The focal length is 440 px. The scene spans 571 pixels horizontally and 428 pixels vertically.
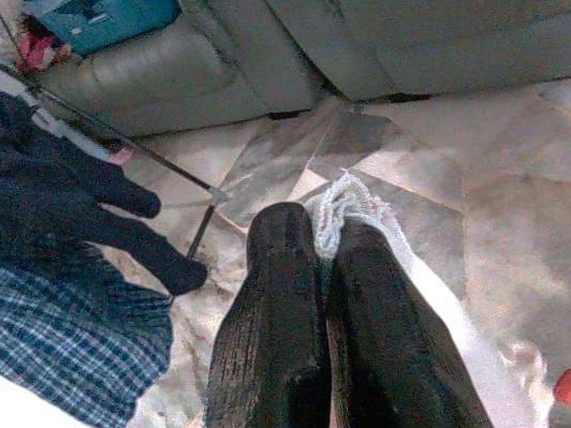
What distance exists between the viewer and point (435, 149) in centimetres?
101.8

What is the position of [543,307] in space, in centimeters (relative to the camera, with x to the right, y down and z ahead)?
(43.7, 15.8, 73.4)

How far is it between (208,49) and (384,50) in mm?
473

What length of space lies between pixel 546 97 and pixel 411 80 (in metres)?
0.293

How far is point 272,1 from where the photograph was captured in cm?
99.0

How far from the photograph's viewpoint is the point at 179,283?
66.3 cm

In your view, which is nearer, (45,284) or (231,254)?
(45,284)

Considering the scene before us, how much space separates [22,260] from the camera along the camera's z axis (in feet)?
1.768

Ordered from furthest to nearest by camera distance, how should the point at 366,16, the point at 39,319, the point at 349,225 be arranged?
the point at 366,16
the point at 39,319
the point at 349,225

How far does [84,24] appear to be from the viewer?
134.1 cm

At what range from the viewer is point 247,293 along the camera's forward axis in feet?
0.233

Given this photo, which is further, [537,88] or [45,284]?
[537,88]

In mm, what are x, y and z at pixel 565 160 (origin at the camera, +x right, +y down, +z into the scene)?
(553, -107, 849)

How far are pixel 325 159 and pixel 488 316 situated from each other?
60.0cm

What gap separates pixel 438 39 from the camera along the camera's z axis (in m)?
0.883

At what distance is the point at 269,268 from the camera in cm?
7.2

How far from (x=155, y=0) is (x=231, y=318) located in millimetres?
1249

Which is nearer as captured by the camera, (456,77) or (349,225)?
(349,225)

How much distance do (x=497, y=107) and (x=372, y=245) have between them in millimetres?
1056

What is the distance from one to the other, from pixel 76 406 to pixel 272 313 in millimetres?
516

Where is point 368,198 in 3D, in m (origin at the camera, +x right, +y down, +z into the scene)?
(0.019, -0.003, 0.098)

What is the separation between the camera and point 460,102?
105.0 cm

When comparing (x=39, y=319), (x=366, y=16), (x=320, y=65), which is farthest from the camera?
(x=320, y=65)
